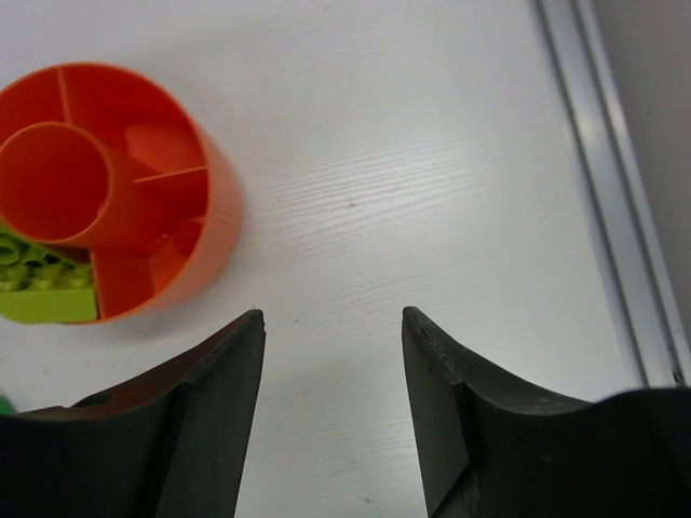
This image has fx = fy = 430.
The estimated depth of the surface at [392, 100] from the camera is 33.6 cm.
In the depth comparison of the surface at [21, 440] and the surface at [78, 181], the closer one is the surface at [21, 440].
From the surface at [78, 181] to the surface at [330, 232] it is 17.3 cm.
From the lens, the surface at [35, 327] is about 32.8 cm away.
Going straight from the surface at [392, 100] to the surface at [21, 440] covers 33.4 cm.
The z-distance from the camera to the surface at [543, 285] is 33.2 cm.
